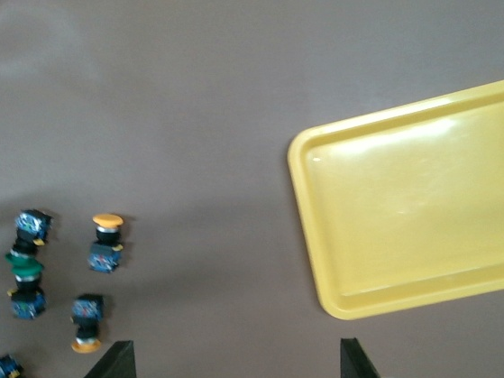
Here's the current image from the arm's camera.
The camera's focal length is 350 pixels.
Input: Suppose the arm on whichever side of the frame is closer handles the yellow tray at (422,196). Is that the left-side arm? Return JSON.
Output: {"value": "no"}
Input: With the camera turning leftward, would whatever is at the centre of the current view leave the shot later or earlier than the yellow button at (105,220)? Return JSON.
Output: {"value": "earlier"}
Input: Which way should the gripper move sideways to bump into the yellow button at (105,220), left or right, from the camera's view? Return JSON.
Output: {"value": "left"}
